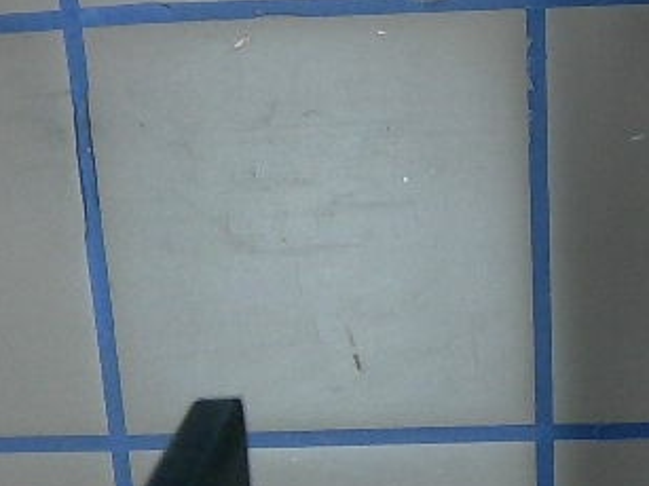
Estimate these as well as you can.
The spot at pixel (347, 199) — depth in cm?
52.6 cm
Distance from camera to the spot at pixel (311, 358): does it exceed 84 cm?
Nope
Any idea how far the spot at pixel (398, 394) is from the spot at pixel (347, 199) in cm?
11.2 cm
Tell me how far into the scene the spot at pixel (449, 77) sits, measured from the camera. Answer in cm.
49.9 cm
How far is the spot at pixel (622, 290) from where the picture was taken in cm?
51.3 cm
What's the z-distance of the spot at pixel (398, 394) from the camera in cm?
55.0 cm
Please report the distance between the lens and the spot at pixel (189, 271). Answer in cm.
55.1 cm
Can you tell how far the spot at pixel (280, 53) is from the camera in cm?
51.1 cm
